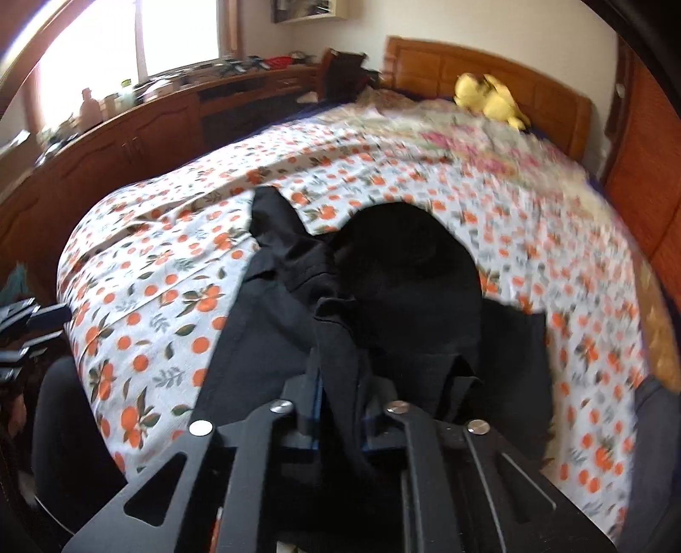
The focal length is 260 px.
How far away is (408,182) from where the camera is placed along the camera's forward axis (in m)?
0.537

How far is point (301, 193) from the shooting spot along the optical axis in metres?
0.494

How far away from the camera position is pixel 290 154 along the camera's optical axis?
0.602 metres

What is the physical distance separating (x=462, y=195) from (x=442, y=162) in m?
0.193

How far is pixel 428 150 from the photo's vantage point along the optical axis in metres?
0.686

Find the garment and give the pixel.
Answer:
(383,298)

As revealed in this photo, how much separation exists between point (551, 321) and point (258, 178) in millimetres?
607

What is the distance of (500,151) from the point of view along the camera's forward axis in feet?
2.623

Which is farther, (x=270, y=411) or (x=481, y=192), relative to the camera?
(x=481, y=192)

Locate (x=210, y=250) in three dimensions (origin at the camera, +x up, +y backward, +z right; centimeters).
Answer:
(6.7, -37.6, -18.7)

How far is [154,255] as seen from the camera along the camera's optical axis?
1.192 ft

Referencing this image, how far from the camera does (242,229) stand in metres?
0.409

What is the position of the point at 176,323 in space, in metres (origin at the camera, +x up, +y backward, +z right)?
(-0.034, -0.280, -0.186)

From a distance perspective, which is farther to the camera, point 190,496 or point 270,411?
point 270,411

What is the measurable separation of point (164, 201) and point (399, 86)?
1545 millimetres

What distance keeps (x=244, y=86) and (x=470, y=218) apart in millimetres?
1341

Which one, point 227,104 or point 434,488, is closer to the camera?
point 434,488

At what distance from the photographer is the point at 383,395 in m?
0.087
